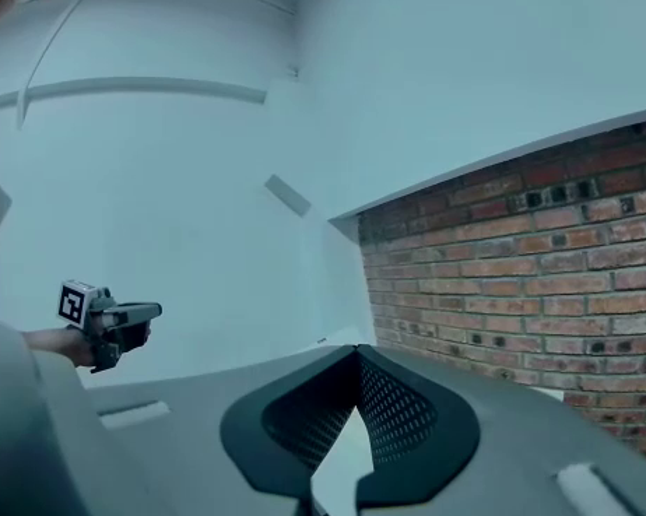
**Is the surface at [382, 66] more remote from the camera than the surface at [256, 162]? Answer yes or no.**
No.

**Need depth of the surface at [263, 318] from the camera.**
36.4 in, roughly.

**Depth of the surface at [264, 70] from the viewer?**
About 35.4 in.

